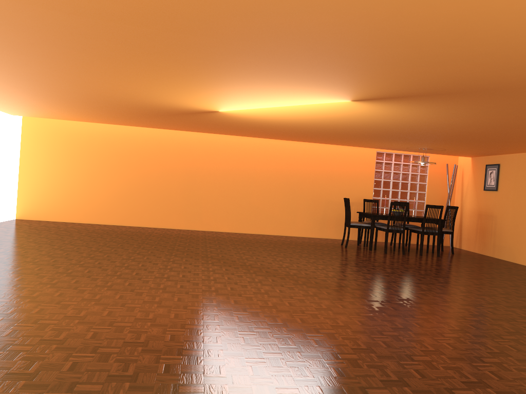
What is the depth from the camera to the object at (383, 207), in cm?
745.5
